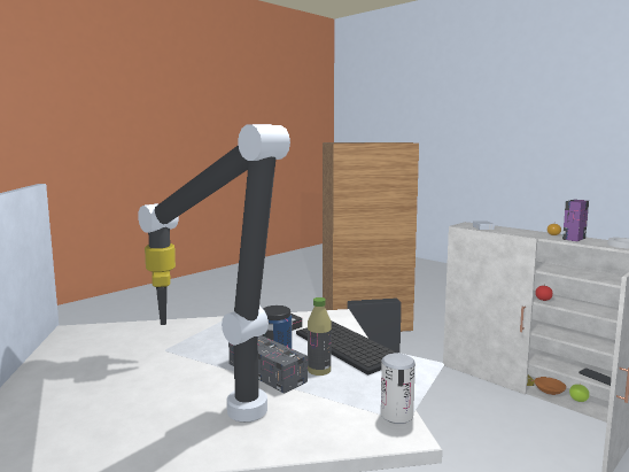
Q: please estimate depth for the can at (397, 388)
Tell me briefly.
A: Roughly 96.9 centimeters.
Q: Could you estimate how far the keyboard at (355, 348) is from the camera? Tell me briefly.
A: I'd say 128.9 centimeters.
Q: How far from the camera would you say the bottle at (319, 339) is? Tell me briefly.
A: Roughly 116.2 centimeters from the viewpoint.
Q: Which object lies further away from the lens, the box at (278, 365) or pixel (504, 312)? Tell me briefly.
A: That's pixel (504, 312).
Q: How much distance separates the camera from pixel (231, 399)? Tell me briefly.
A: 101.1 centimeters from the camera.
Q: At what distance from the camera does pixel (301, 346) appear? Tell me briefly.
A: Looks like 134.2 centimeters.
